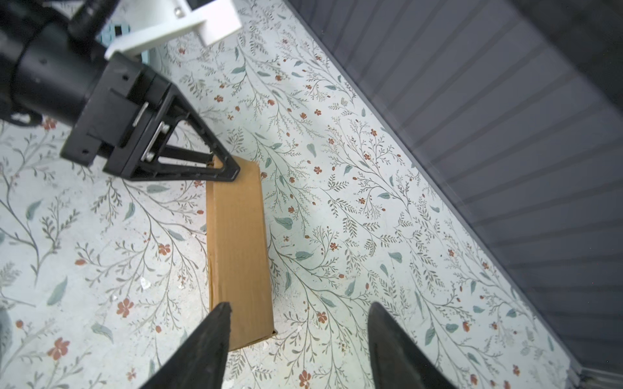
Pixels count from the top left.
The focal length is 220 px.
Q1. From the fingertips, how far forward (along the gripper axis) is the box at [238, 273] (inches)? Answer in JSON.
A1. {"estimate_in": 2.7}

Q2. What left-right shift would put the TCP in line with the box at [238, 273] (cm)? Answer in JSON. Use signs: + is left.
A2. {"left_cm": 5.3}

